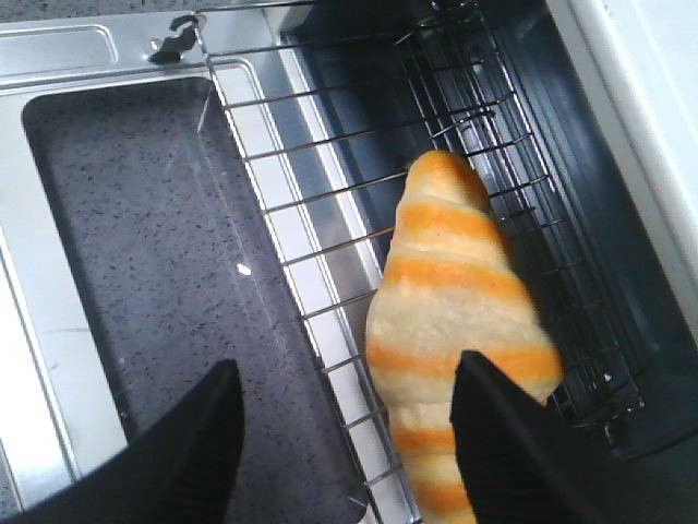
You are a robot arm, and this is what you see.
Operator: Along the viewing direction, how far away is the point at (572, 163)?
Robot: 351 mm
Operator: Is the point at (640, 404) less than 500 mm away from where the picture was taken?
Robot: yes
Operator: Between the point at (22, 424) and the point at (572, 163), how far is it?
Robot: 328 mm
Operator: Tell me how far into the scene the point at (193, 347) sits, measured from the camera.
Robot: 257 mm
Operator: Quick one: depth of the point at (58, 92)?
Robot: 231 mm
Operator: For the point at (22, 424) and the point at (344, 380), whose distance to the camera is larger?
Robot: the point at (344, 380)
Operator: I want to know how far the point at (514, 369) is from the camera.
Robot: 209 mm
